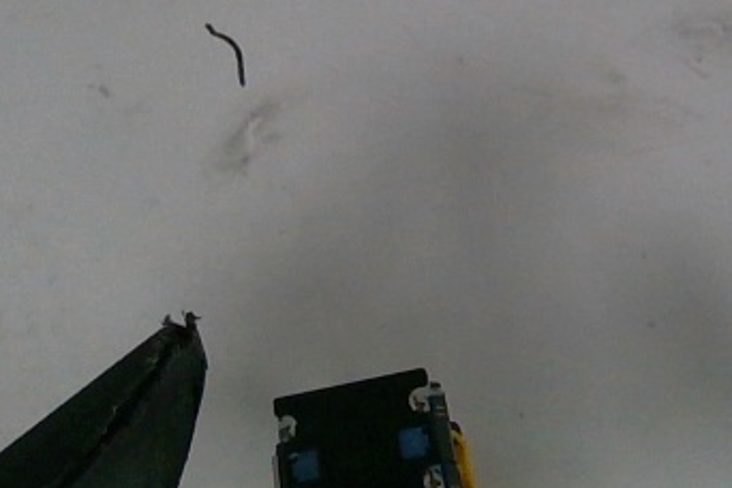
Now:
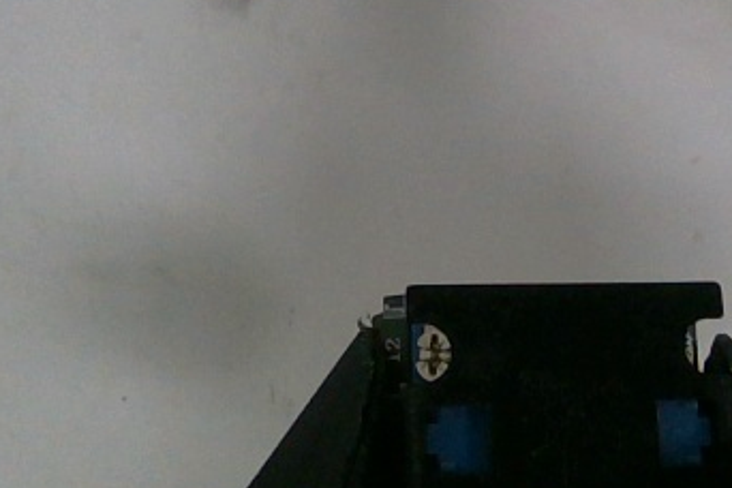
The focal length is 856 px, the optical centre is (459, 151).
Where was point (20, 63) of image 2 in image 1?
[59, 234]
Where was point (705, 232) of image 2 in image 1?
[658, 318]
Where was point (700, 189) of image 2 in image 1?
[651, 280]
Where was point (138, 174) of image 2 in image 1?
[159, 318]
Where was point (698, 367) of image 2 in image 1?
on the gripper
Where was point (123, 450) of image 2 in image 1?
out of view
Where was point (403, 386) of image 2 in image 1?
on the gripper
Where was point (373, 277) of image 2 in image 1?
hidden
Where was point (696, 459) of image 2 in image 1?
on the gripper
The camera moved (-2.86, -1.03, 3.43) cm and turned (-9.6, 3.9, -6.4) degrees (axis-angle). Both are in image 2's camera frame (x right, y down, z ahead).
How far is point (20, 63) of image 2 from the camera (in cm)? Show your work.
In image 1: (59, 234)
Lens distortion: small
With the camera's turn undone = (59, 234) rotated by (9.6, -3.9, 6.4) degrees = (-14, 41)
Parallax in x = -14 − 20 = -34 px
Pixels from centre = -14 − 459 = -473 px
Depth = (focal length × move right − pixels from centre × move ahead) / parallax = (856 × (-2.86) − (-473) × 3.43) / (-34) = (-2448.16 − (-1622.39)) / (-34) = -825.77 / (-34) = 24.3 cm
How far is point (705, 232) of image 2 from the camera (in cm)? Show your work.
In image 1: (658, 318)
Lens distortion: small
With the camera's turn undone = (658, 318) rotated by (9.6, -3.9, 6.4) degrees = (583, 189)
Parallax in x = 583 − 705 = -122 px
Pixels from centre = 583 − 459 = 124 px
Depth = (focal length × move right − pixels from centre × move ahead) / parallax = (856 × (-2.86) − 124 × 3.43) / (-122) = (-2448.16 − 425.32) / (-122) = -2873.48 / (-122) = 23.6 cm
